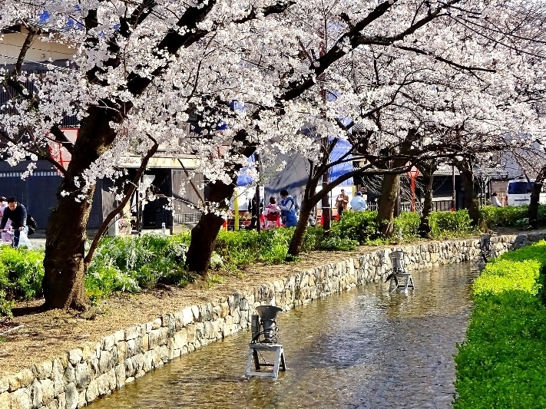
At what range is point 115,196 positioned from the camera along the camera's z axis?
13.4 meters

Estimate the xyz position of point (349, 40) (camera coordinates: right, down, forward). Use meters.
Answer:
(1.37, -2.97, 15.17)

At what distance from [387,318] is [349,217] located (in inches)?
459

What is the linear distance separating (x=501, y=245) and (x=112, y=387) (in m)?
22.2

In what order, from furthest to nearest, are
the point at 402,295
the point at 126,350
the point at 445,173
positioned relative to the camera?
the point at 445,173, the point at 402,295, the point at 126,350

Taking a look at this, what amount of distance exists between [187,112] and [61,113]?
2647 millimetres

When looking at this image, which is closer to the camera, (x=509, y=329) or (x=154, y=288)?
(x=509, y=329)

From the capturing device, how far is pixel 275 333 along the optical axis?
37.2ft

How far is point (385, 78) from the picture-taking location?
20768mm

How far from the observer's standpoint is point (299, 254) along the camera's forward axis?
21853 millimetres

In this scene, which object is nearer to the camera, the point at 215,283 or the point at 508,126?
the point at 215,283

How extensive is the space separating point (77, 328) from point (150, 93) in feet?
11.4

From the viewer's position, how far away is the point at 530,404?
5722mm

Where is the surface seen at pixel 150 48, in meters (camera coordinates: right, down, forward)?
(-1.60, -2.03, 10.79)

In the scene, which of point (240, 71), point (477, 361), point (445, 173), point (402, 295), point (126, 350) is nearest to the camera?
point (477, 361)

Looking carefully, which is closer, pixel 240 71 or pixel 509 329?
pixel 509 329

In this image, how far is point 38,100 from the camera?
1252 cm

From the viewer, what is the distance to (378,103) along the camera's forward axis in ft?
64.1

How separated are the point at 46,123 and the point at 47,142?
178 cm

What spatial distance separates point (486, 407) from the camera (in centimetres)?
592

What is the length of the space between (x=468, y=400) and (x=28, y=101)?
27.2 ft

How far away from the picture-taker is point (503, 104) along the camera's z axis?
22.9 meters

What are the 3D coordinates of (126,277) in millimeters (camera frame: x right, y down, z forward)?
(-2376, 1180, 13575)
